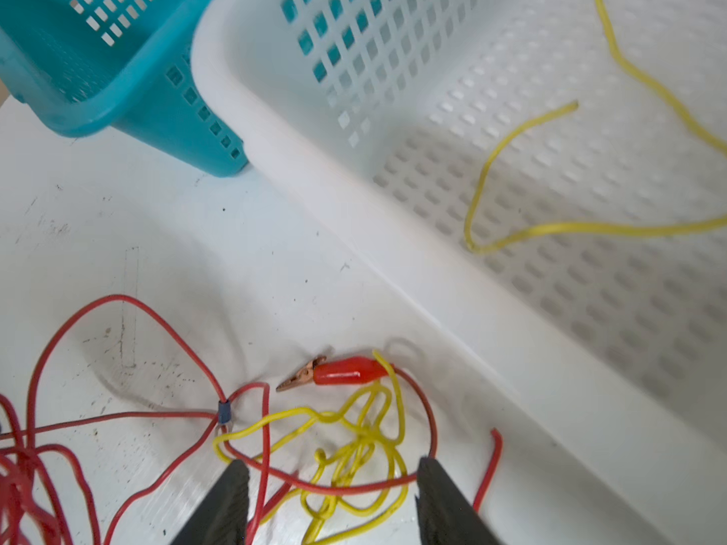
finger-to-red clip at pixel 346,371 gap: 8.3 cm
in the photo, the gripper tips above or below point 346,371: below
